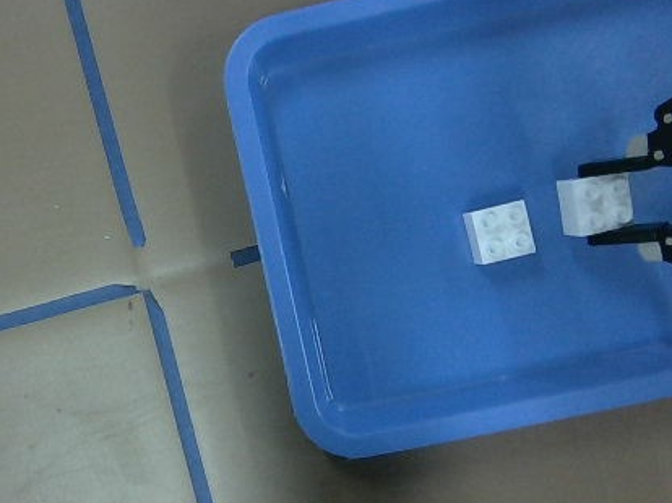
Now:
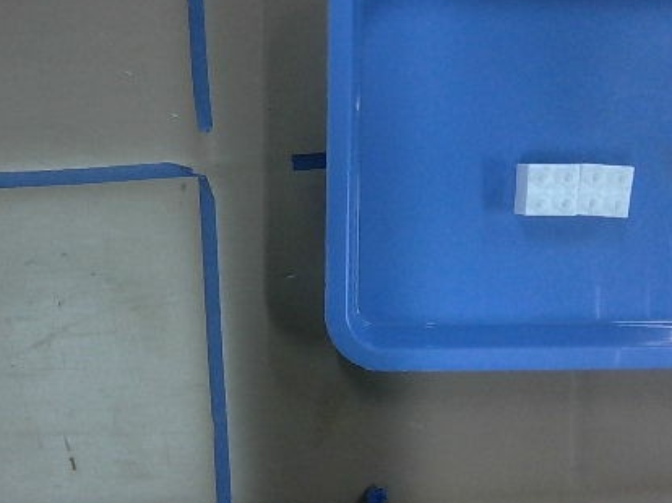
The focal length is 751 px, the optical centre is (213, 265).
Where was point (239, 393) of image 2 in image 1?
out of view
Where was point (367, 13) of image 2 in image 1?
[274, 101]
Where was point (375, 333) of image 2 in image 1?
[354, 417]
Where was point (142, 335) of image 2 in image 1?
[118, 463]
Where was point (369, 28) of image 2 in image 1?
[278, 114]
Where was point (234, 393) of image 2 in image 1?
out of view
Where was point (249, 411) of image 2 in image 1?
out of view
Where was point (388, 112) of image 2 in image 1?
[317, 191]
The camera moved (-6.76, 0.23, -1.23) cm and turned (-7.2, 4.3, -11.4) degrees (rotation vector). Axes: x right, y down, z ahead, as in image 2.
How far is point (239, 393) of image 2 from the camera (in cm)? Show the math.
Match in image 1: out of view, so can't triangulate
Depth by eye ~ 50.7 cm
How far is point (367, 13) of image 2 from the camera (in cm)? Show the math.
Match in image 1: (274, 101)
Lens distortion: small
Without the rotation = (274, 101) rotated by (7.2, -4.3, 11.4) degrees = (261, 11)
Parallax in x = 261 - 367 = -106 px
Pixels from centre = 261 - 213 = 48 px
Depth = (focal length * move right - pixels from centre * move ahead) / parallax = (751 * (-6.76) - 48 * (-1.23)) / (-106) = (-5076.76 - (-59.04)) / (-106) = -5017.72 / (-106) = 47.3 cm
